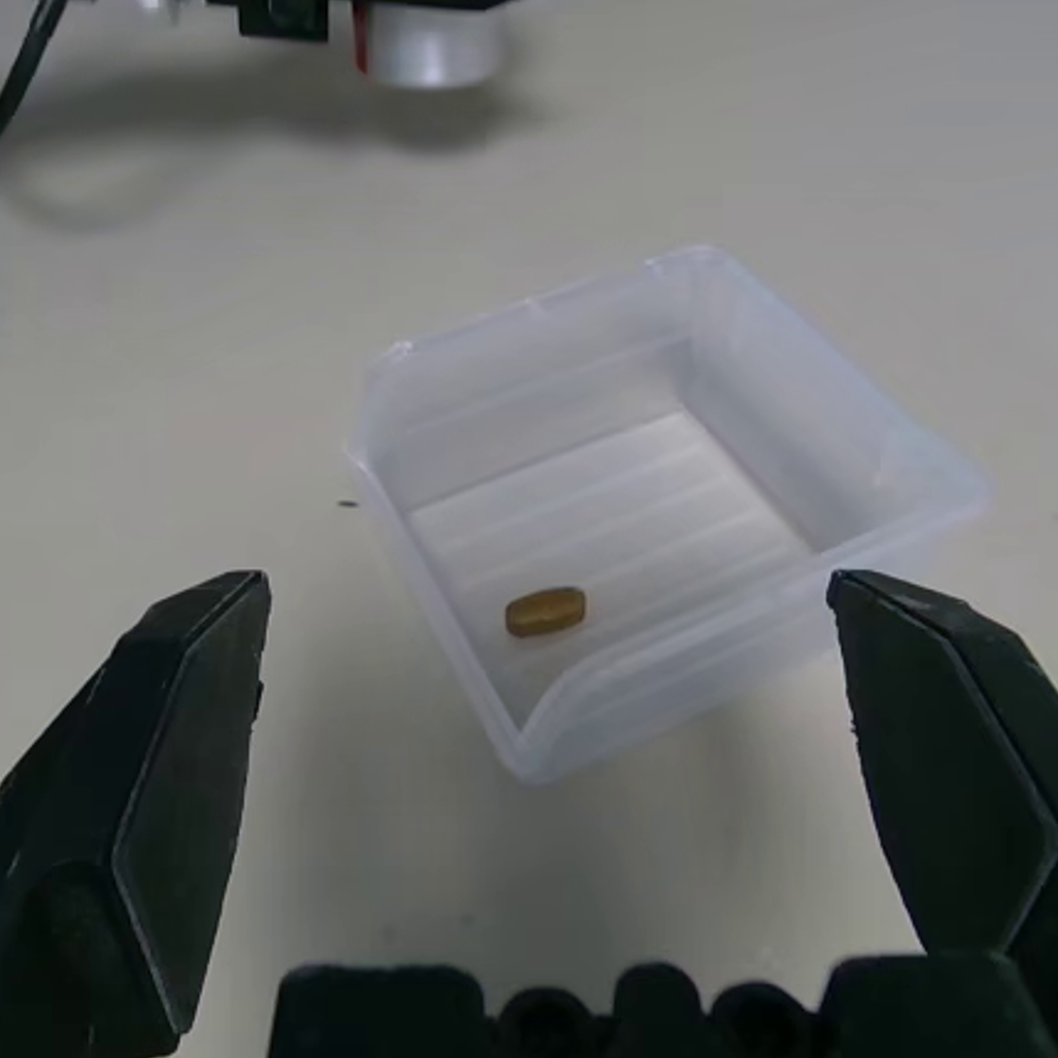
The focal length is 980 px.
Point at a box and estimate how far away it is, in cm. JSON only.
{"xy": [647, 440], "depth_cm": 24.9}
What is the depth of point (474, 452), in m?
0.241
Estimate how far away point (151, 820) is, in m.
0.082
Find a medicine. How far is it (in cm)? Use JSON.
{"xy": [543, 612], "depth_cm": 21.0}
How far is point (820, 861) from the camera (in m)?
0.181
